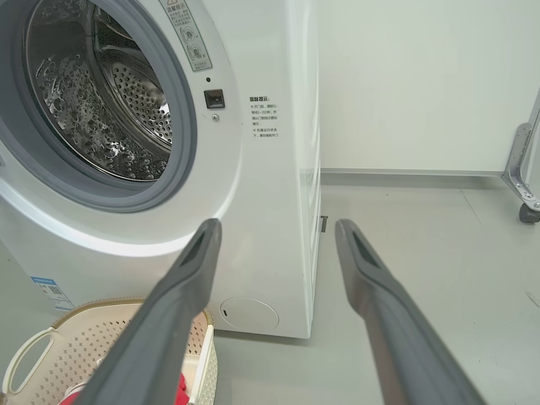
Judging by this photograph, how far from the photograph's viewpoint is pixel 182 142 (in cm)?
35.9

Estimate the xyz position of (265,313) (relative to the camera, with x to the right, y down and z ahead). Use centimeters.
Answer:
(-0.8, 19.2, 50.7)

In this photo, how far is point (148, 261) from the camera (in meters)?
0.48

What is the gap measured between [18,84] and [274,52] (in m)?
0.41

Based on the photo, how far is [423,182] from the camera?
101.0 cm

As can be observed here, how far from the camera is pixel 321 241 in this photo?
0.80 m

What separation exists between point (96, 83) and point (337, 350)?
777mm

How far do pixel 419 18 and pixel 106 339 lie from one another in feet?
3.21

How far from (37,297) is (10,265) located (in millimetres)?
230

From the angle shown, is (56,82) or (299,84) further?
(56,82)

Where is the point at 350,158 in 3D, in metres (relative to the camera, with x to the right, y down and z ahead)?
(0.266, -0.144, 0.968)

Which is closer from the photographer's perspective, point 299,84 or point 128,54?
point 299,84

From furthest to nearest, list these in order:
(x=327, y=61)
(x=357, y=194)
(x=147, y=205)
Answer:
(x=357, y=194)
(x=327, y=61)
(x=147, y=205)

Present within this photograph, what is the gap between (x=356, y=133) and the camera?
35.86 inches

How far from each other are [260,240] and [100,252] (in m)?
0.29

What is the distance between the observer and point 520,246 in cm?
72.1

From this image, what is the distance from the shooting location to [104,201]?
44.7 centimetres

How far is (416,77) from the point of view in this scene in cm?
77.7

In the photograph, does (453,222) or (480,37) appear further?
(453,222)

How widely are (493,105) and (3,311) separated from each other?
4.515ft

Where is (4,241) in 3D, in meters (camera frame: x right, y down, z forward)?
(-0.506, 0.075, 0.535)

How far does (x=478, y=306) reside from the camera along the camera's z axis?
59.3 cm

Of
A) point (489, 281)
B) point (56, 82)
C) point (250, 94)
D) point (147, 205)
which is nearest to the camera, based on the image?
point (250, 94)
